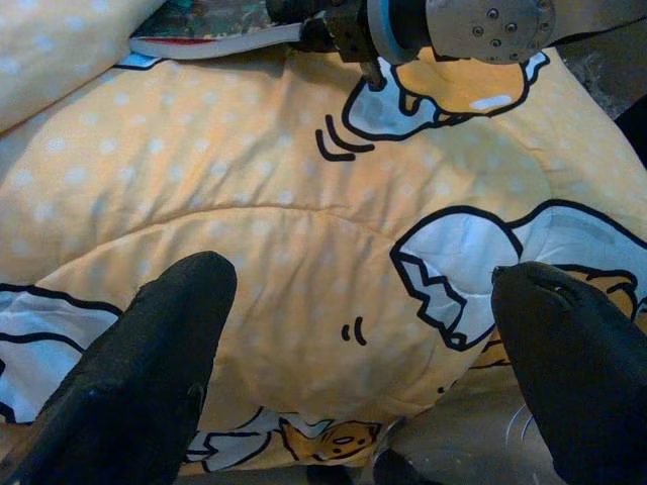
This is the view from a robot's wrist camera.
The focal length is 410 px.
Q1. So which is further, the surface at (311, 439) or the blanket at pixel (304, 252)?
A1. the surface at (311, 439)

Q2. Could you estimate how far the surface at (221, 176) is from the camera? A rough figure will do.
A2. ~280mm

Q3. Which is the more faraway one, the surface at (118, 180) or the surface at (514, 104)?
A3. the surface at (514, 104)

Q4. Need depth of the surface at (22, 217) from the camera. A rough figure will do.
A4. ~254mm

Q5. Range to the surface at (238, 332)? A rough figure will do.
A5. ~299mm

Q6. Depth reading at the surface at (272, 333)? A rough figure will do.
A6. ~304mm

